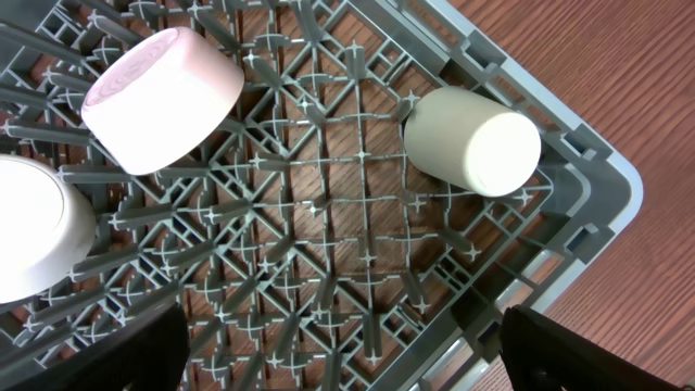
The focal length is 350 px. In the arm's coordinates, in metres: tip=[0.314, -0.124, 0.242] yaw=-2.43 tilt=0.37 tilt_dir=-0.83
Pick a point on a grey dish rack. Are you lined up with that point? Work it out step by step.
Grey dish rack: at (193, 221)
Going straight down, the gripper lands at: (348, 214)
Error right in the picture ≈ -0.151 m
Error up in the picture ≈ -0.007 m
Picture right, in the arm's axes = (cos(yaw), sin(yaw)) = (cos(-2.43), sin(-2.43)) = (-0.757, -0.653)
Picture up, in the arm's axes = (-sin(yaw), cos(yaw)) = (0.653, -0.757)
Move = error right × picture right + error up × picture up = -0.151 × (-0.757, -0.653) + (-0.007) × (0.653, -0.757) = (0.110, 0.104) m
New position = tip + move = (0.314, -0.124) + (0.110, 0.104) = (0.424, -0.020) m
Length of the move = √(0.110² + 0.104²) = 0.151 m
Lined up (within 0.02 m)? 0.151 ≥ 0.02, so no
